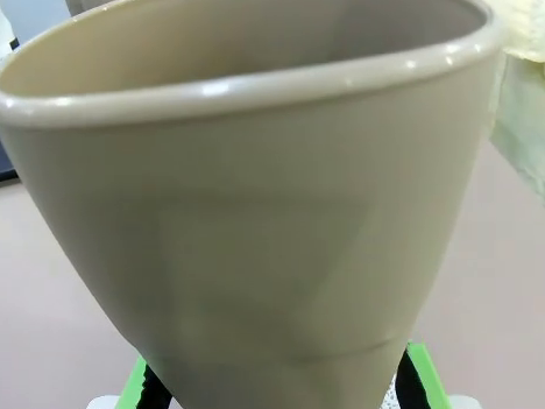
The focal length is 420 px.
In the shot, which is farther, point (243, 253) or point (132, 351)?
point (132, 351)

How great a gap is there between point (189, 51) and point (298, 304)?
0.226 feet

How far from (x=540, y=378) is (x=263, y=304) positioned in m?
0.170

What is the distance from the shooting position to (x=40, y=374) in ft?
0.604

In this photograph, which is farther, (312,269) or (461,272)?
(461,272)

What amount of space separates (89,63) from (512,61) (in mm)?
505

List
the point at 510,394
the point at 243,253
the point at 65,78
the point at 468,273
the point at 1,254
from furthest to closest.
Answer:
the point at 1,254 → the point at 468,273 → the point at 510,394 → the point at 65,78 → the point at 243,253

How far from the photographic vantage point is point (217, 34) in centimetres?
9.9

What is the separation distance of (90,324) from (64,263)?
0.203 ft

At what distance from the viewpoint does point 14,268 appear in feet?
0.828

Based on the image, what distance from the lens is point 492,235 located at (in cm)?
23.4

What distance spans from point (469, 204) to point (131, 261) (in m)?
0.251

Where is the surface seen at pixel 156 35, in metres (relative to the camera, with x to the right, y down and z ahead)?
(-0.028, -0.041, 0.093)

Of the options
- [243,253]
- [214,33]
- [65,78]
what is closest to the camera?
[243,253]

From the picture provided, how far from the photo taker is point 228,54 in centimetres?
10.2

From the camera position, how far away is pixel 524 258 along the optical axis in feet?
0.709

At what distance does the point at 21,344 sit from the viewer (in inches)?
7.90

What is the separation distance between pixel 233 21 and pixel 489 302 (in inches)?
7.23

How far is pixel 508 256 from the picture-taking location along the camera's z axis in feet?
0.717

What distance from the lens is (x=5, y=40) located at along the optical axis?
749mm

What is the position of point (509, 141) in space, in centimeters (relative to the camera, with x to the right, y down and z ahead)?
(31.0, -8.7, 49.0)

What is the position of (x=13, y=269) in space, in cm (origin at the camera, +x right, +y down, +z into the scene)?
(-18.0, 4.2, 25.1)

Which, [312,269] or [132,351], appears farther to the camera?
[132,351]
